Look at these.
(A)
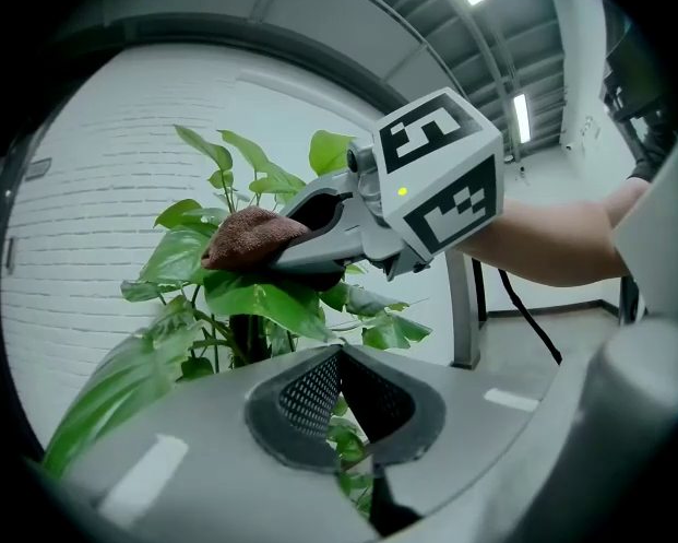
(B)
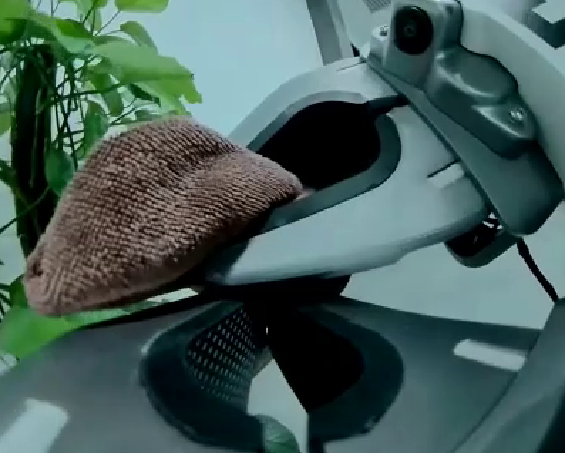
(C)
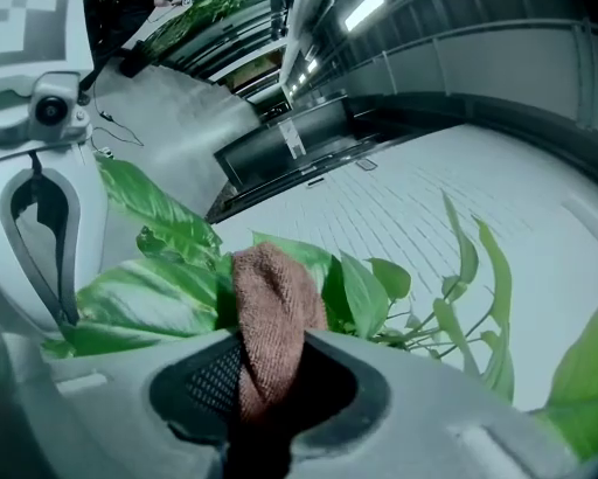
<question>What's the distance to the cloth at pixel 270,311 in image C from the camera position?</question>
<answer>8.1 centimeters</answer>
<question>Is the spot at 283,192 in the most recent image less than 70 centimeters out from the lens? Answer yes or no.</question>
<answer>No</answer>
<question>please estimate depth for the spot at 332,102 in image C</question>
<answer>253.5 centimeters</answer>
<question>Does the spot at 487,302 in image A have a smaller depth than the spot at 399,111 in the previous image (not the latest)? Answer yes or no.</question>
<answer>No</answer>
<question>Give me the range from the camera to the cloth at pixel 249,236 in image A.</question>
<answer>13.1 centimeters</answer>
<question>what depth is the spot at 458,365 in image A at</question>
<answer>146.4 centimeters</answer>
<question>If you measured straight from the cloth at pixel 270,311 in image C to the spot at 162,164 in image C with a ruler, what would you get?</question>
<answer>226.7 centimeters</answer>
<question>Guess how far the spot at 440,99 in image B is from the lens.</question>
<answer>7.2 centimeters</answer>
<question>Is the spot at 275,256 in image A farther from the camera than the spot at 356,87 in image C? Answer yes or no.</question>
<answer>No</answer>
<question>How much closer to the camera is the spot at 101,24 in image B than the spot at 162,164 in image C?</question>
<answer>131.5 centimeters</answer>
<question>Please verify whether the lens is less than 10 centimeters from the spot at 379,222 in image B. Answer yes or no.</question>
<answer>Yes</answer>
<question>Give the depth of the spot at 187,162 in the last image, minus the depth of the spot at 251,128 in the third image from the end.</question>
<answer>129.2 centimeters</answer>
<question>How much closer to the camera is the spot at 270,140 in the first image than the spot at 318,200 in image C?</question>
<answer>56.3 centimeters</answer>
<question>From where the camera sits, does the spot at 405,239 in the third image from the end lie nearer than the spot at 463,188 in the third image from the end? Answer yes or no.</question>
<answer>No</answer>
